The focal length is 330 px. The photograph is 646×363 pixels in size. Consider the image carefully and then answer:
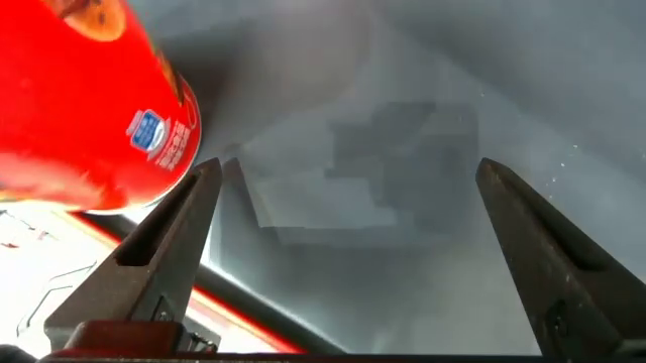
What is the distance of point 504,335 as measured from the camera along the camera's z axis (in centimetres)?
14.3

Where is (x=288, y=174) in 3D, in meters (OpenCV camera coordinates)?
(-0.014, -0.002, 0.141)

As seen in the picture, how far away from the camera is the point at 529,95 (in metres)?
0.164

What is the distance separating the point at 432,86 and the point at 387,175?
50mm

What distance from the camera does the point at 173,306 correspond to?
0.086 metres

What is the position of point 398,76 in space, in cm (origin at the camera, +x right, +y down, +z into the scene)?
(3.6, -4.9, 15.5)

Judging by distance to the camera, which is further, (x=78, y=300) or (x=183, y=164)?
(x=183, y=164)

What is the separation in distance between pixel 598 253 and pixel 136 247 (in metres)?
0.114

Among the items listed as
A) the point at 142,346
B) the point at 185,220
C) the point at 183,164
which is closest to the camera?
the point at 142,346

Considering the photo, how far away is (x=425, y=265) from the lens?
14.3cm

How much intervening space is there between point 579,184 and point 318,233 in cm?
13.0

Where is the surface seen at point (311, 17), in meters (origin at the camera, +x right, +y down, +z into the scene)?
(-0.004, -0.075, 0.153)

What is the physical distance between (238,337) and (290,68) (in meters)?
0.115

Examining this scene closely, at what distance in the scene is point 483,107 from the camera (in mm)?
159

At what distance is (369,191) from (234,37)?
0.090 metres

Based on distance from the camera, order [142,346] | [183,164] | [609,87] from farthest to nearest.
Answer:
[609,87] → [183,164] → [142,346]

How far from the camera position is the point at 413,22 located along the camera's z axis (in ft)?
0.526

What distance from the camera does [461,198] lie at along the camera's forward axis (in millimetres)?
150

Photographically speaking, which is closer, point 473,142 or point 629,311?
point 629,311

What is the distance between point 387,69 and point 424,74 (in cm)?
1.8

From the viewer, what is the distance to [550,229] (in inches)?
3.52

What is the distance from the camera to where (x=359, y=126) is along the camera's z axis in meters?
0.149

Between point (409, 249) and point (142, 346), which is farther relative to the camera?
point (409, 249)
